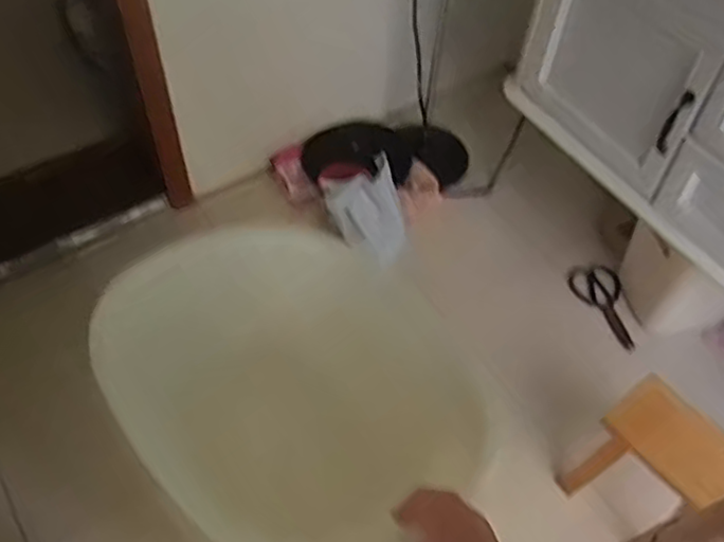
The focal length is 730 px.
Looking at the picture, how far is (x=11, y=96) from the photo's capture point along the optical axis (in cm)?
165.9

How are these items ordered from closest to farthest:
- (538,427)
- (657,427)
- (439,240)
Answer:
(657,427)
(538,427)
(439,240)

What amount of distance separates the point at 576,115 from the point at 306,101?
25.86 inches

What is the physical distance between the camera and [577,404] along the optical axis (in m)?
1.481

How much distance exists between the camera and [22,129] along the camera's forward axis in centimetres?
169.3

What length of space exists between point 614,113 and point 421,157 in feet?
2.071

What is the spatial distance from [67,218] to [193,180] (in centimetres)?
32.1

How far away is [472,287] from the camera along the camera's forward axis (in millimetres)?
1567

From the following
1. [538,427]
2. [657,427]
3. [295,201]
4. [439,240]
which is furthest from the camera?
[295,201]

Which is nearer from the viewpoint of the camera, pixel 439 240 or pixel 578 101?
pixel 578 101

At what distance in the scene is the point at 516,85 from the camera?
139.5 centimetres

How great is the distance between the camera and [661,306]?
1.653 metres

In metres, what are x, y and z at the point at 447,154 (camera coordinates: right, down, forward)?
(0.208, -0.285, 1.778)

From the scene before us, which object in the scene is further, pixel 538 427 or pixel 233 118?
pixel 233 118

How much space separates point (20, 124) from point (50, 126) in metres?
0.063

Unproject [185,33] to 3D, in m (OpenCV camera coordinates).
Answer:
(-0.373, -0.503, 1.543)

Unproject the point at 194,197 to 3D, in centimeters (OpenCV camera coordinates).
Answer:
(-39.7, -17.4, 172.5)

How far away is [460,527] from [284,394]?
27.7 centimetres

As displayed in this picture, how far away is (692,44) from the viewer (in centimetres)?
103.3

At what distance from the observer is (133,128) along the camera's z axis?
5.908ft

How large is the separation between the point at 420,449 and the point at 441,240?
0.983 m

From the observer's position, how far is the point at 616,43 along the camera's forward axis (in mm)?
1139

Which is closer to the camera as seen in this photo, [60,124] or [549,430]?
[549,430]
